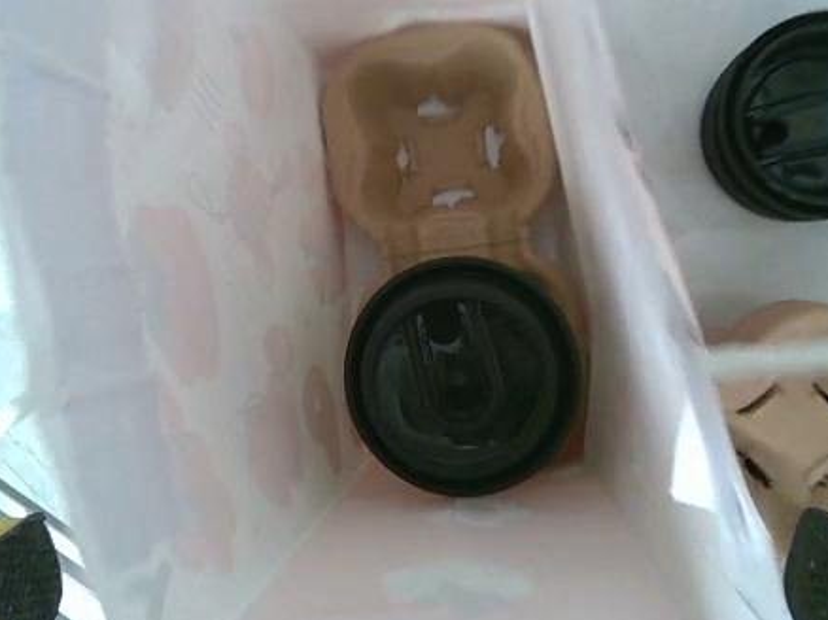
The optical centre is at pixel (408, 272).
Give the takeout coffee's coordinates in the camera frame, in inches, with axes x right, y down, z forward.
(0.8, 1.5, 10.6)
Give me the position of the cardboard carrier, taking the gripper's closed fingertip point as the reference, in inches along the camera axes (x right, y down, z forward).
(0.5, -4.2, 11.7)
